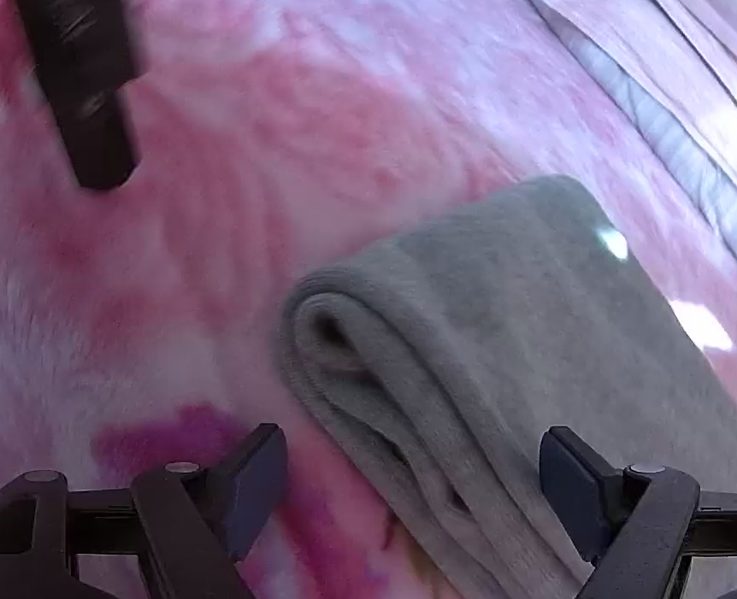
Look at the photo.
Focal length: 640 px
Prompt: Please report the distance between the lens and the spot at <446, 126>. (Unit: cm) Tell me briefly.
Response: 31.6 centimetres or so.

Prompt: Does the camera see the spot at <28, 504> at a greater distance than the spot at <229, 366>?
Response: Nope

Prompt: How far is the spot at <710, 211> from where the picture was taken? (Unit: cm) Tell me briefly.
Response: 73.4 centimetres.

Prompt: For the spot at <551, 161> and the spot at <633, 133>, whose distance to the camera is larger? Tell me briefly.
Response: The spot at <633, 133> is further.

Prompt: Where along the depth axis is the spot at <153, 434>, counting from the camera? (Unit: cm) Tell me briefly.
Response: 13.4 centimetres, roughly.

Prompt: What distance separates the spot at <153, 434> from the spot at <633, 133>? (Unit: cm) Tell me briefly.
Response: That's roughly 75.8 centimetres.

